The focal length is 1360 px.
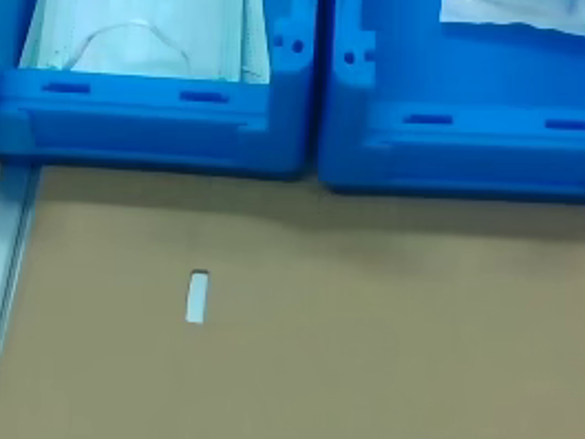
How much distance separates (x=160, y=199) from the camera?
2.058 ft

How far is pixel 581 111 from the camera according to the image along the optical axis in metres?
0.588

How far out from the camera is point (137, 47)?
63.9cm

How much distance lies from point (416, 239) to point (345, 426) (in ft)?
0.333

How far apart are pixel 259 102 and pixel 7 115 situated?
0.361ft

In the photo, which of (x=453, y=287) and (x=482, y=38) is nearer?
(x=453, y=287)

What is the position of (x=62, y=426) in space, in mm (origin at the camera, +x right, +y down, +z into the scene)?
(-95, 86, 558)

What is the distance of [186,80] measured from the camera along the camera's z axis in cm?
59.0

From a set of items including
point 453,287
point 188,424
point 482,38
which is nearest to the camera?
point 188,424

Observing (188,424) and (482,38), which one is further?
(482,38)

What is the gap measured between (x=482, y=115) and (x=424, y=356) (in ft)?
0.347

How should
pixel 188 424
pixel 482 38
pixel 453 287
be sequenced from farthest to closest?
pixel 482 38 → pixel 453 287 → pixel 188 424

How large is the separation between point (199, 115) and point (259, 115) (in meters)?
0.026

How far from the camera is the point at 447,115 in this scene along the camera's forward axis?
587mm

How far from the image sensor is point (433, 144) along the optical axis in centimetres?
58.5

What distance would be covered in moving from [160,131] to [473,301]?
0.515 ft

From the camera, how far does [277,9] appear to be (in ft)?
2.182

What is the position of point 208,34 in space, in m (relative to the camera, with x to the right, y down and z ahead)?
(-0.040, -0.088, 0.649)

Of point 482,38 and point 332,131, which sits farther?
point 482,38

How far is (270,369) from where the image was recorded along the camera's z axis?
57.9 cm

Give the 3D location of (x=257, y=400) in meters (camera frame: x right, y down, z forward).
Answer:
(-0.015, 0.076, 0.571)

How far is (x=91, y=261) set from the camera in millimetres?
605

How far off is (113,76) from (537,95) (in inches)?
8.06
